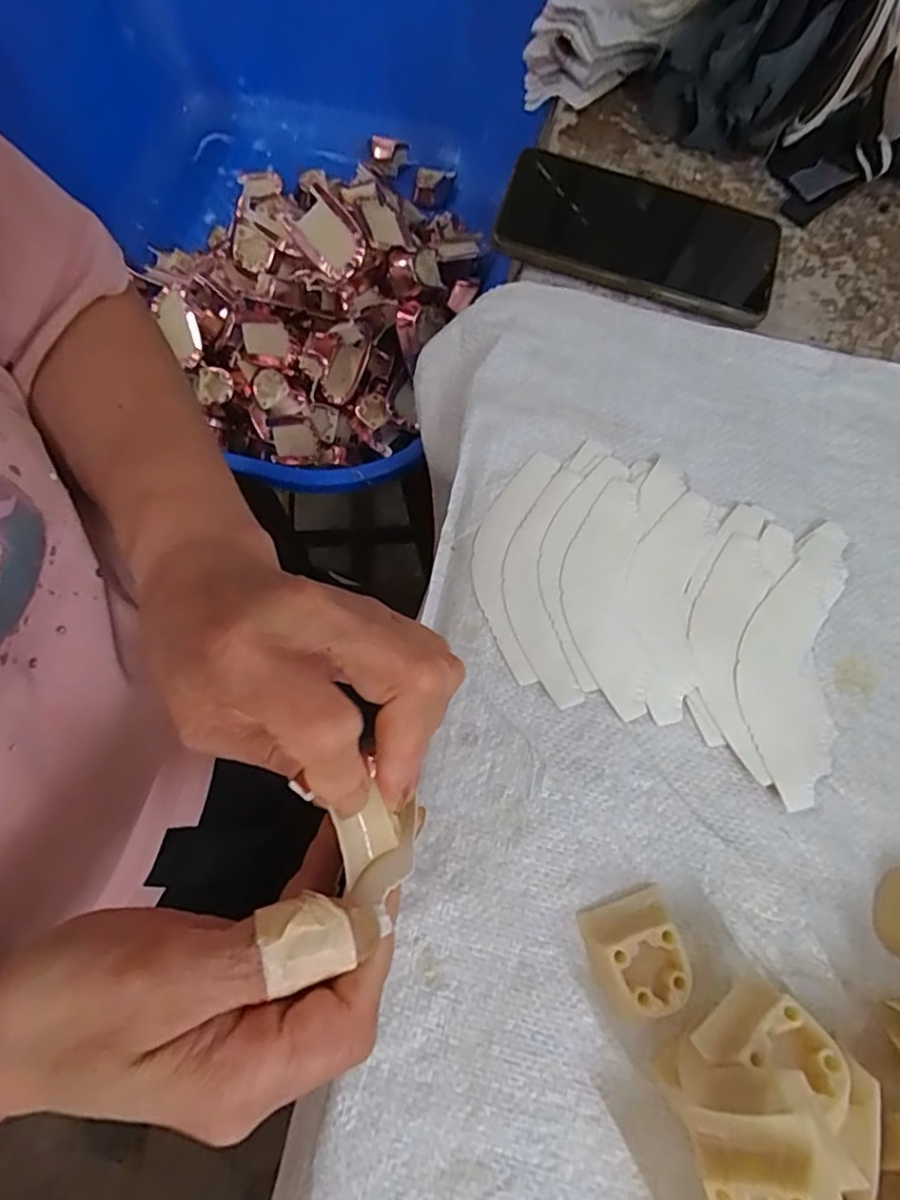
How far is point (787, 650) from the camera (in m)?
0.292
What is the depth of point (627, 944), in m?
0.242
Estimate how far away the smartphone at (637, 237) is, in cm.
35.8
